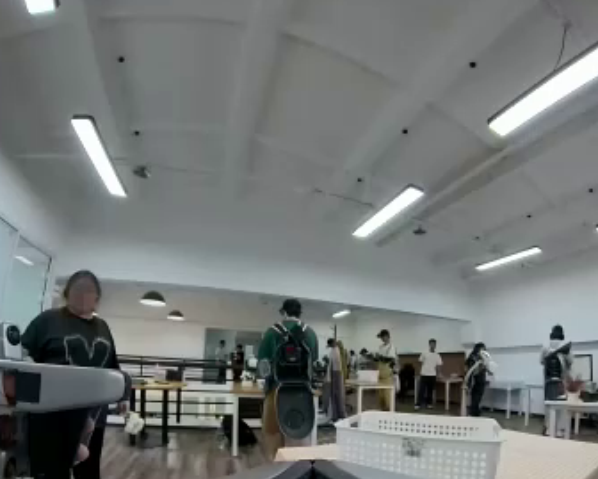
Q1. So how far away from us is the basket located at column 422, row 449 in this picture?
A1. 0.354 m.

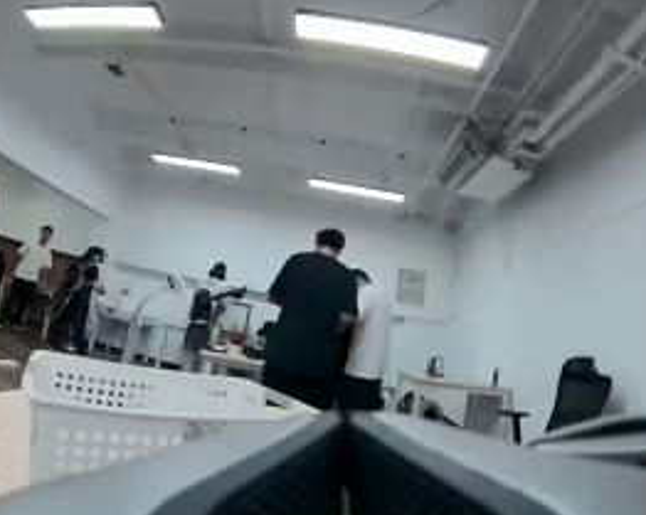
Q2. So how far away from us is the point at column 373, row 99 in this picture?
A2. 3.595 m.

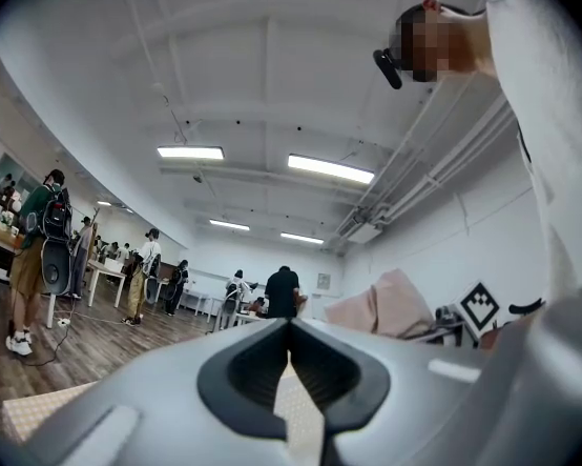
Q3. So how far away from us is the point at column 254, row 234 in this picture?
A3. 5.140 m.

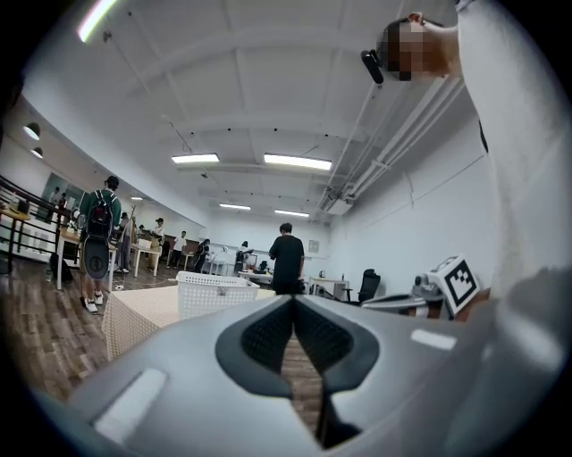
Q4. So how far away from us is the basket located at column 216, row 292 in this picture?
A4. 0.462 m.

